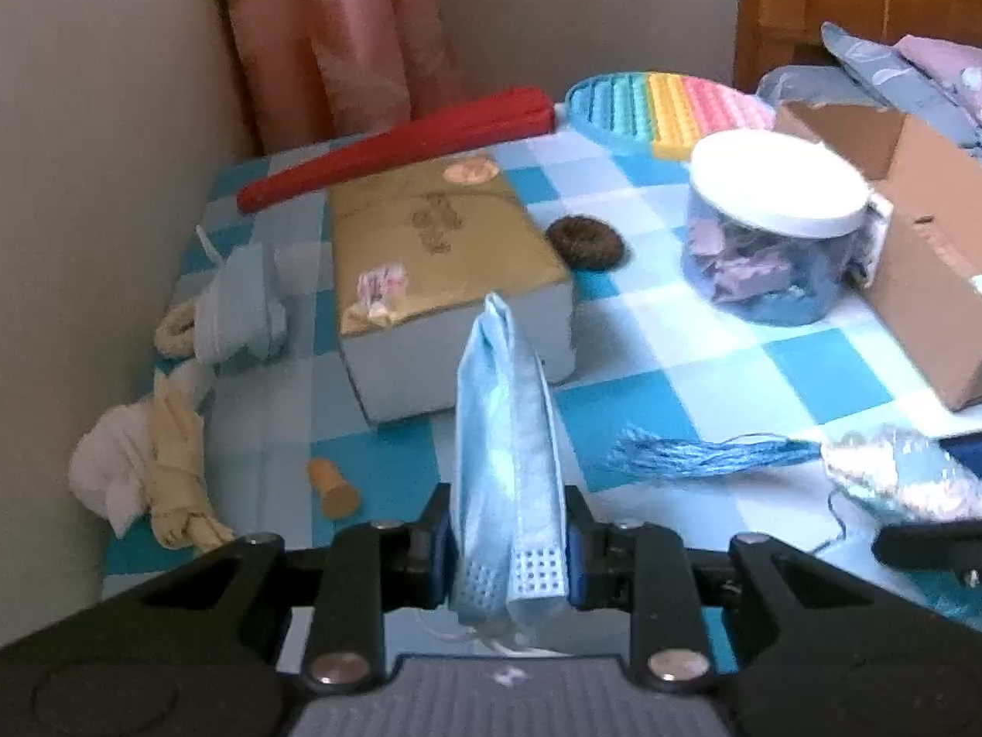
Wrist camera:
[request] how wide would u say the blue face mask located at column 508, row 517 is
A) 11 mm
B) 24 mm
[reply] B) 24 mm
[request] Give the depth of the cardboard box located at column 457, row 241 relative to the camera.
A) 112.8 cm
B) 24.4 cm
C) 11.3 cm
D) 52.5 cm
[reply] B) 24.4 cm
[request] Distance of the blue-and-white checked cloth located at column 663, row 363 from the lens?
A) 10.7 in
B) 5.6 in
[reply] A) 10.7 in
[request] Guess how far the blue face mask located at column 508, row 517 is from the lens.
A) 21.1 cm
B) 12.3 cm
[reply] B) 12.3 cm
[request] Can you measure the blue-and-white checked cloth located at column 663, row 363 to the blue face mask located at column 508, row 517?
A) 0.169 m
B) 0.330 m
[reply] A) 0.169 m
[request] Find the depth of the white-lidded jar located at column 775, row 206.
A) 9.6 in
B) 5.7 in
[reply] A) 9.6 in
